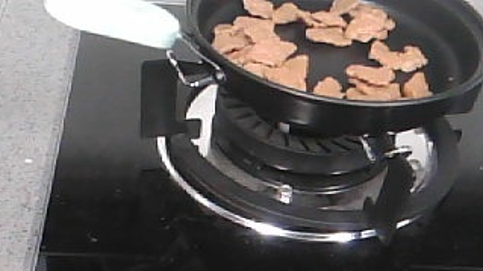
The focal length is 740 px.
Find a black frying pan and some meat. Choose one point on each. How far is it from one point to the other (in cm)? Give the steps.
Black frying pan: at (435, 20), depth ≈ 43.3 cm
Meat: at (409, 61), depth ≈ 41.6 cm
Gap across the image ≈ 3.4 cm
Depth gap = 43.3 − 41.6 = 1.7 cm
Distance = √(gap across the image² + depth gap²) = √(3.4² + 1.7²) = 3.8 cm
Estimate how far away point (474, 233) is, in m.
0.413
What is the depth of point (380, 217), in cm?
38.7
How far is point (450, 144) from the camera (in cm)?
45.5
